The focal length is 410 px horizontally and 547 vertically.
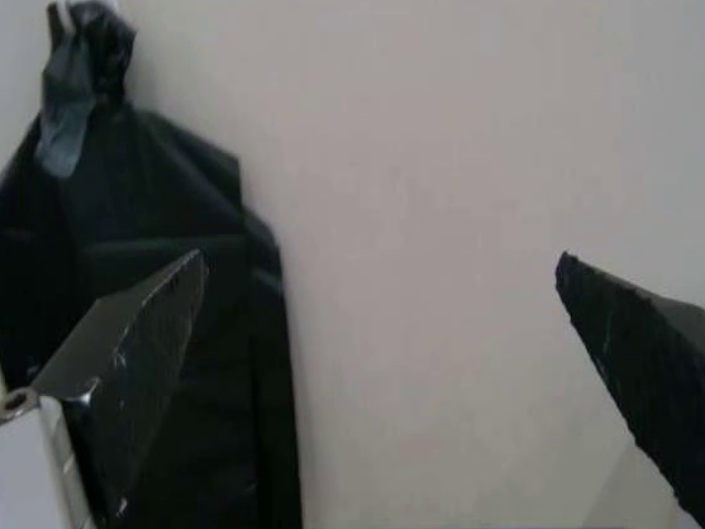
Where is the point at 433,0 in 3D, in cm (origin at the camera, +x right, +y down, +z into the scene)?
(6.7, -16.6, 34.3)

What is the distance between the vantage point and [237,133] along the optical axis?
0.373 m

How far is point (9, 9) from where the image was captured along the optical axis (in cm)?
34.9

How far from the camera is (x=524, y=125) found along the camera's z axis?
36.8cm

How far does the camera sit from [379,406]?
441 millimetres

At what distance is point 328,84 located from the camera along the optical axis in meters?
0.361

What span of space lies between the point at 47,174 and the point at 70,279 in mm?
86

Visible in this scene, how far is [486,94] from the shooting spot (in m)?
0.362

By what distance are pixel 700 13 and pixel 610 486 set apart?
0.358 meters

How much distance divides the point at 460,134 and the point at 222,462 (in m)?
0.338

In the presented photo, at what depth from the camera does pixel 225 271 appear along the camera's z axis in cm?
37.5

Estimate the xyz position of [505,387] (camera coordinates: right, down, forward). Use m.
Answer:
(0.158, 0.096, 0.433)

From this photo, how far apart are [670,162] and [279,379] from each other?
38.8 cm

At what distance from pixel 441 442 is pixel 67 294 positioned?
1.301ft

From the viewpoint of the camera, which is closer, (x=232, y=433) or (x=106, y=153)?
(x=106, y=153)

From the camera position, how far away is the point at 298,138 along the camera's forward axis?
0.374m

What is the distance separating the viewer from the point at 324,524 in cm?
47.5

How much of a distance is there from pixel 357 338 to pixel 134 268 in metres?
0.216

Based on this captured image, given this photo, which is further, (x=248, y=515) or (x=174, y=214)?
(x=248, y=515)

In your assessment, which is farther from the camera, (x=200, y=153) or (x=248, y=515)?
(x=248, y=515)

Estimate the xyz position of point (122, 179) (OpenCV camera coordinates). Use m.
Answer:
(-0.195, -0.054, 0.336)
